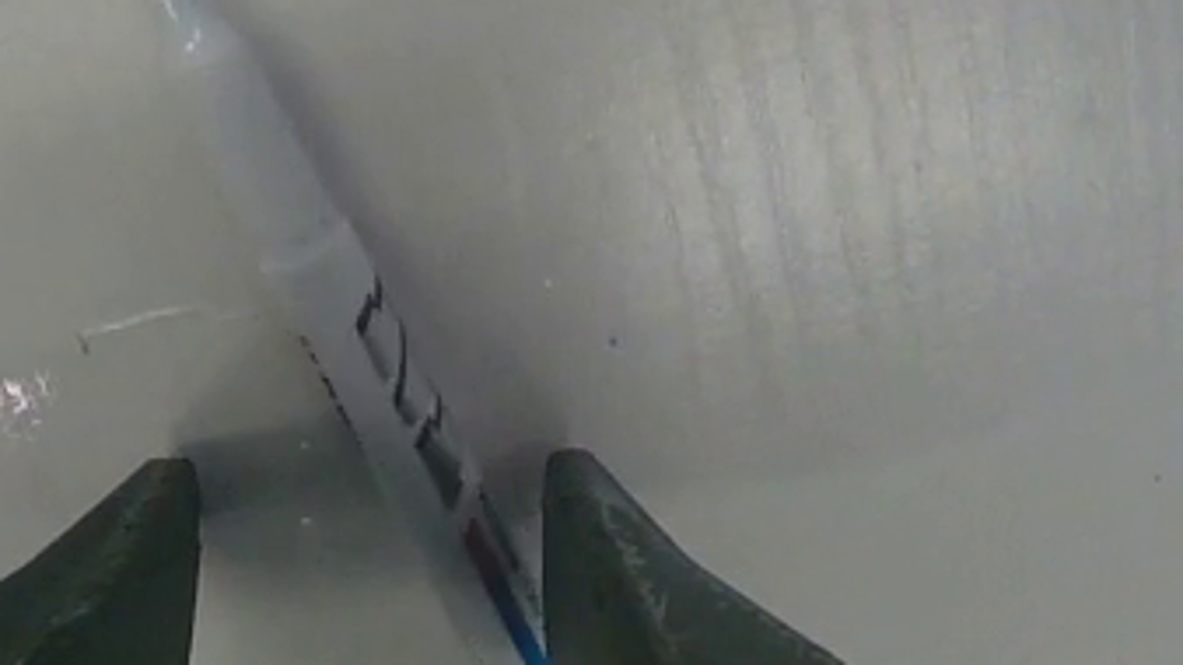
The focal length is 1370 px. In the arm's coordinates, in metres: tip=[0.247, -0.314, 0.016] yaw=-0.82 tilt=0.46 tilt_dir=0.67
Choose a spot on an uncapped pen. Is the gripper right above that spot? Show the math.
Uncapped pen: pixel (323, 257)
Spot straight below the gripper: (369, 476)
Offset right in the image ≈ -0.004 m
Offset up in the image ≈ 0.025 m
Image right, in the arm's axes = (cos(yaw), sin(yaw)) = (cos(-0.82), sin(-0.82)) = (0.682, -0.731)
Image up, in the arm's axes = (-sin(yaw), cos(yaw)) = (0.731, 0.682)
Move = offset right * image right + offset up * image up = -0.004 * (0.682, -0.731) + 0.025 * (0.731, 0.682) = (0.016, 0.020) m
Goal = tip + move = (0.247, -0.314) + (0.016, 0.020) = (0.263, -0.294) m
Distance to move = sqrt(0.016^2 + 0.020^2) = 0.026 m
Lined up (within 0.02 m)? 0.026 >= 0.02, so no
